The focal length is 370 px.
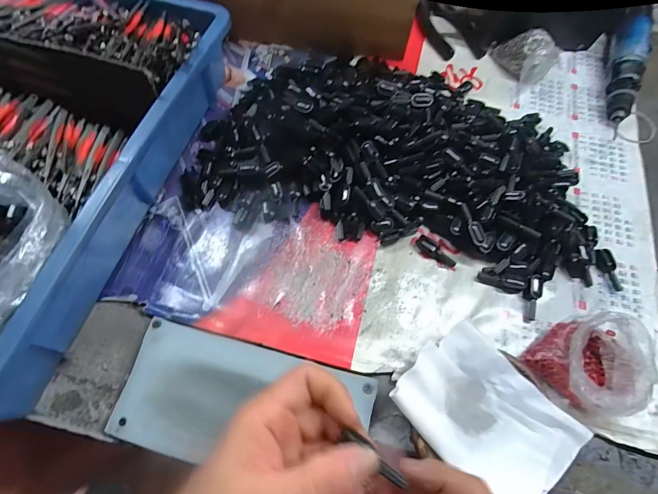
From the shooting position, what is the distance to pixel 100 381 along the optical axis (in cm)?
30.3

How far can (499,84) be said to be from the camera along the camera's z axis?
474 mm

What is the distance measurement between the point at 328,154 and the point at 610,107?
14.32 inches

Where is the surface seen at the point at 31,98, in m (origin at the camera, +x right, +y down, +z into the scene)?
(-0.291, -0.145, 0.359)

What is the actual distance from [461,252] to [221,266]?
238mm

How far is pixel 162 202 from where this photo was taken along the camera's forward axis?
37.8cm

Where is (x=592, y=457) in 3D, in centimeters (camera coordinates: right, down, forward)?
(21.1, 16.9, 29.3)

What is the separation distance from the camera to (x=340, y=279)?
0.350 meters

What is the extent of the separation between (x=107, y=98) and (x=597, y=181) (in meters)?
0.536

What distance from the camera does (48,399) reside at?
11.69 inches

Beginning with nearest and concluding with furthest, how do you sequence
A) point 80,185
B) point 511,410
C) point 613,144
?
point 511,410, point 80,185, point 613,144

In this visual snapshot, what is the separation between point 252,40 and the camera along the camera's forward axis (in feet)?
1.610

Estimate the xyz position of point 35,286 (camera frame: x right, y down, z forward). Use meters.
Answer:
(-0.203, 0.027, 0.253)

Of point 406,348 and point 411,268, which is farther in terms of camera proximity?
point 411,268

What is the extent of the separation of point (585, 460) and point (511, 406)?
0.075 m

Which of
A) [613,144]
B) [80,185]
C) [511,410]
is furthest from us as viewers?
[613,144]

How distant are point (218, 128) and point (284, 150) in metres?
0.090

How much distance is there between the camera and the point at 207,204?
1.231 feet

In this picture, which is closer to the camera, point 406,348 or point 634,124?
point 406,348

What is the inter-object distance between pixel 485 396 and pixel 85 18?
49.7 cm

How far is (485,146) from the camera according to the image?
1.297 feet

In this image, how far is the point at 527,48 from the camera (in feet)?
1.488

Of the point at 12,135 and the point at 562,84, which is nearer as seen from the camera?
the point at 12,135
